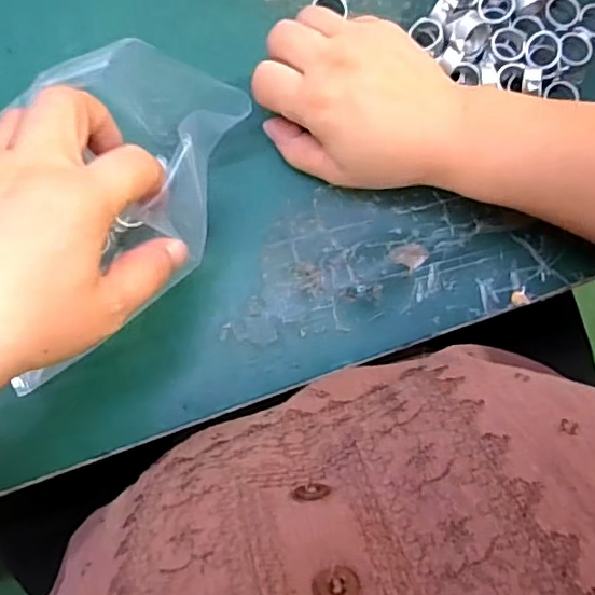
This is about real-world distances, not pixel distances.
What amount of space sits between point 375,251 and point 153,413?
15.6 cm

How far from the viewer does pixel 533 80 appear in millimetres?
344

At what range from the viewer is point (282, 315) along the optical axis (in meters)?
0.353

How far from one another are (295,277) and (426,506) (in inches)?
7.05

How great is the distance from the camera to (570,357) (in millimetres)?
554

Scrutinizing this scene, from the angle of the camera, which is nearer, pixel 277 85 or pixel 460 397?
pixel 460 397

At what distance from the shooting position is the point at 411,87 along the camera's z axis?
31.3cm

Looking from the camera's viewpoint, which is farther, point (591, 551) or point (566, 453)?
point (566, 453)

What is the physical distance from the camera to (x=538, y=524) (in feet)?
0.600

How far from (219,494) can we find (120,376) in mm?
150

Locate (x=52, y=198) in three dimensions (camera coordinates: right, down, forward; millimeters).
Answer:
(-93, -37, 240)

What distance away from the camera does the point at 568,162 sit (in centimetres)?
29.0

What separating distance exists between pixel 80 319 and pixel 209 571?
0.109 m

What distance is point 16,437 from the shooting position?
342 mm

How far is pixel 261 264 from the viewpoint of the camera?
357 mm

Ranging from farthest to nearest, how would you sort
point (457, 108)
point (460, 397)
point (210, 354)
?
point (210, 354), point (457, 108), point (460, 397)

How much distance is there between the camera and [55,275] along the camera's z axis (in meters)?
0.233

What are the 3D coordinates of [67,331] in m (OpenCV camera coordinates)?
(-0.088, 0.013, 0.241)

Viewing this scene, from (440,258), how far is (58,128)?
8.28 inches

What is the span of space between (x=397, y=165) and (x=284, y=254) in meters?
0.083

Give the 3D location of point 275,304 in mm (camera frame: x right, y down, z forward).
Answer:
(-12, 4, 353)

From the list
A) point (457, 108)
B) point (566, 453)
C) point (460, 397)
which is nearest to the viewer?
point (566, 453)
